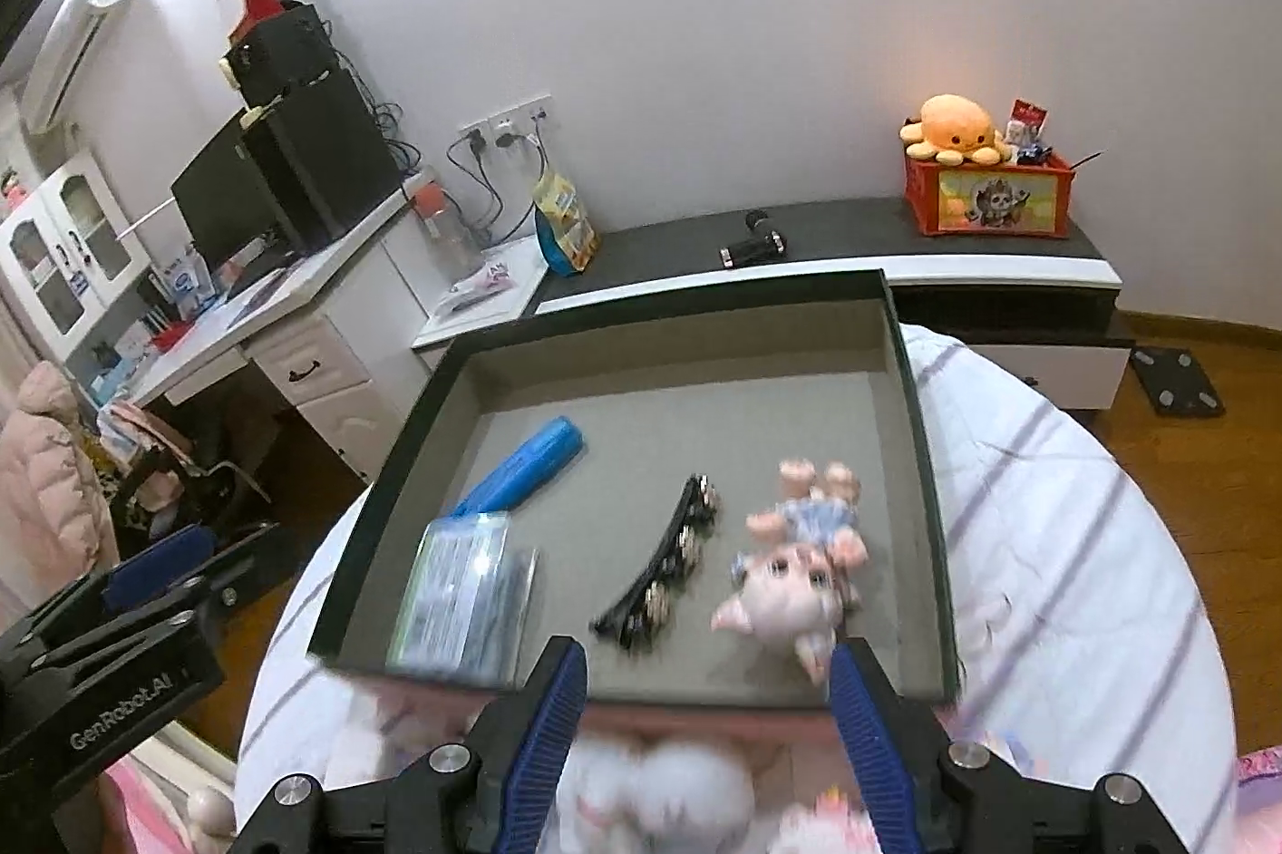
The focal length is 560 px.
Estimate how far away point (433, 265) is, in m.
1.134
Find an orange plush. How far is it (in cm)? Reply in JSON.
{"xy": [954, 129], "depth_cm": 75.4}
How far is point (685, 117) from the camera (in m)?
0.976
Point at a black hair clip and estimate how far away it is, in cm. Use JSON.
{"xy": [642, 611], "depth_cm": 23.6}
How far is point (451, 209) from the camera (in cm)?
109.8
